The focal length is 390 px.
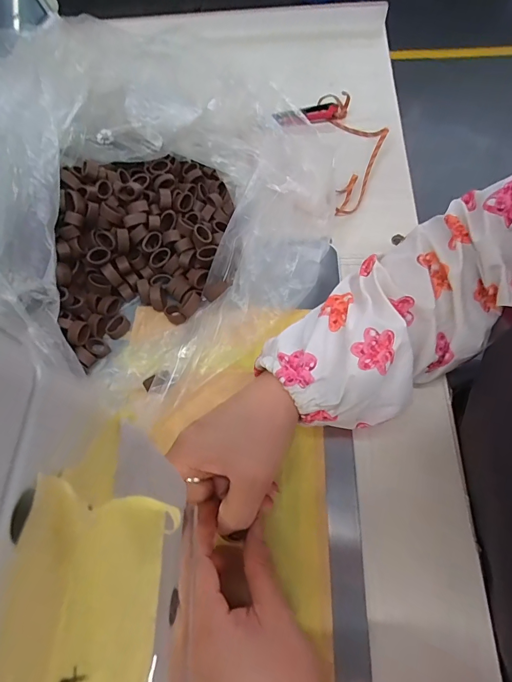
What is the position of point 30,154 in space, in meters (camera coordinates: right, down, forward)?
(-0.179, -0.148, 0.307)

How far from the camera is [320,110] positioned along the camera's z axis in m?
0.435

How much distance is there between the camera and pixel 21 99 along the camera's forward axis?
343 mm

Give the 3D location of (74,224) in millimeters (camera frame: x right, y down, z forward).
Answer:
(-152, -97, 323)

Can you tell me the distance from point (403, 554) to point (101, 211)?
0.362 m

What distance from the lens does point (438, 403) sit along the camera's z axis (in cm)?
30.0

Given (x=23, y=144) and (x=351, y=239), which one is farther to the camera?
(x=351, y=239)

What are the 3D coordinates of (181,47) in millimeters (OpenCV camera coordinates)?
(-79, -312, 411)

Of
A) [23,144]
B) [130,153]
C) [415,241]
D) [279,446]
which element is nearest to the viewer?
[279,446]

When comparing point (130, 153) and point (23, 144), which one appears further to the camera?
point (130, 153)

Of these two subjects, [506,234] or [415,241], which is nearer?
[506,234]

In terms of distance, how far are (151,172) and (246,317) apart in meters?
0.178

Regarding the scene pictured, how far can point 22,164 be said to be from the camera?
0.300m

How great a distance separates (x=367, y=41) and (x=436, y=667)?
2.123 ft

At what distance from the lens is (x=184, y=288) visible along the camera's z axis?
0.337 m

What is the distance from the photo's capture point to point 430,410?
11.82 inches

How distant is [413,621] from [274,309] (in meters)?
0.237

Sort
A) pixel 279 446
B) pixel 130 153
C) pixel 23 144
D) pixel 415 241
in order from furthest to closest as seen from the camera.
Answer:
1. pixel 130 153
2. pixel 23 144
3. pixel 415 241
4. pixel 279 446

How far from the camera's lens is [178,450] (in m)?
0.240

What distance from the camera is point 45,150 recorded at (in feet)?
1.028

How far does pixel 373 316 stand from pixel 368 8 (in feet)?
1.554

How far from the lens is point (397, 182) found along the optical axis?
395 mm

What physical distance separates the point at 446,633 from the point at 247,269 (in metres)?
0.288
